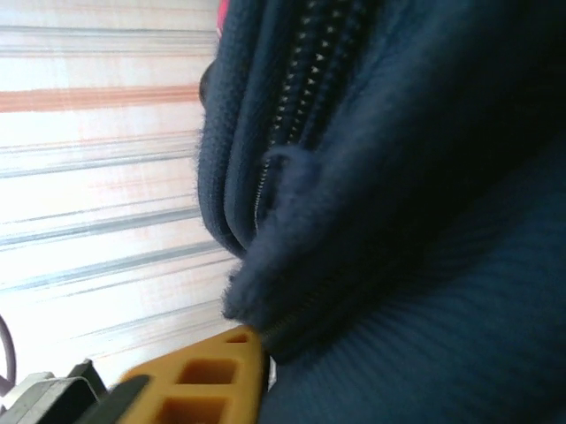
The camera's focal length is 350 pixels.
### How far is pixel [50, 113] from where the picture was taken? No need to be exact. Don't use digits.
Five hundred seventy-six millimetres

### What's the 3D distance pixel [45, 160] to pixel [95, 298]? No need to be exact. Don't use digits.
Two hundred fifty-one millimetres

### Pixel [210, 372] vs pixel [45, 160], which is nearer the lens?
Pixel [210, 372]

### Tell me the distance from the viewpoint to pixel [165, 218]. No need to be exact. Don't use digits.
Six hundred fifty millimetres

